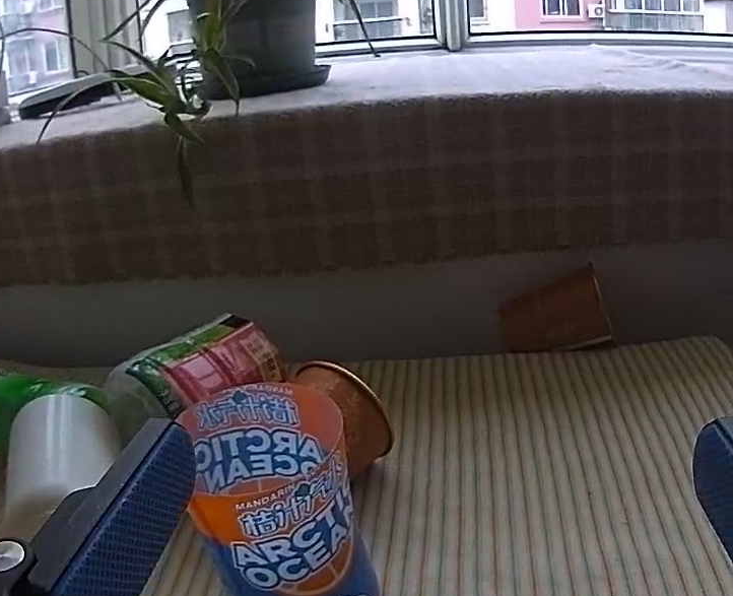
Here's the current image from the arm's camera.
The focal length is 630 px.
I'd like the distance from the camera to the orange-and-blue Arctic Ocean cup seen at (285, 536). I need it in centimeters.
about 19.9cm
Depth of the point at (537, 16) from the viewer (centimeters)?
about 112.8cm
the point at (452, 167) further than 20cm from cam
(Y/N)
Y
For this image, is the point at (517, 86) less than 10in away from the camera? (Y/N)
N
